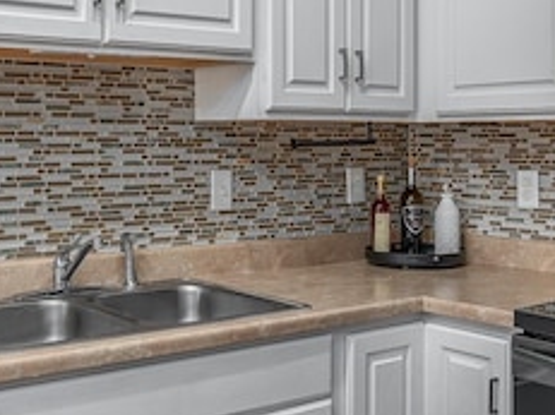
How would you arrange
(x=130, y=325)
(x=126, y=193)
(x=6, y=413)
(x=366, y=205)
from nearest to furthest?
(x=6, y=413), (x=130, y=325), (x=126, y=193), (x=366, y=205)

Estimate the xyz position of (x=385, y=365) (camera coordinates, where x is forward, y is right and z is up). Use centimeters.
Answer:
(229, 26, -38)

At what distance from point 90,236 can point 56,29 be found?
23.8 inches

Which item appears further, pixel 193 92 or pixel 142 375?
pixel 193 92

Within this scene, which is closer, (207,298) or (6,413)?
(6,413)

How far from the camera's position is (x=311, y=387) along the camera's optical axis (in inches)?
83.9

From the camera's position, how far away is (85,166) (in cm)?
243

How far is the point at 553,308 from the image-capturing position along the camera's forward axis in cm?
213

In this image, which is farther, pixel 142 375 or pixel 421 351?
pixel 421 351

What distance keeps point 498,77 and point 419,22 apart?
335 millimetres

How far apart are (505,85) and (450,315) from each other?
2.20 ft

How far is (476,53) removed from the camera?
2.57m

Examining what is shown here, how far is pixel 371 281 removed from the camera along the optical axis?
2.57 m

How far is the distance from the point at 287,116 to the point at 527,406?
93 cm

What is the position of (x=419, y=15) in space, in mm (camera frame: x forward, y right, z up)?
(2724, 421, 573)

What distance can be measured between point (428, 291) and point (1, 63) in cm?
122

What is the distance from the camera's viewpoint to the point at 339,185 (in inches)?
118

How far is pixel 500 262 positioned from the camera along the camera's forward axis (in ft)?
9.49

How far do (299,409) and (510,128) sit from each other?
1.22 meters

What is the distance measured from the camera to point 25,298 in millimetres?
2251

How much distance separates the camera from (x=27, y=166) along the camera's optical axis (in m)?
2.32

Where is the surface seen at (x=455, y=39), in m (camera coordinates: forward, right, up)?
(2.63, 0.51, 0.48)

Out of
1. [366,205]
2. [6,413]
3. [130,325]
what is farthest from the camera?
[366,205]
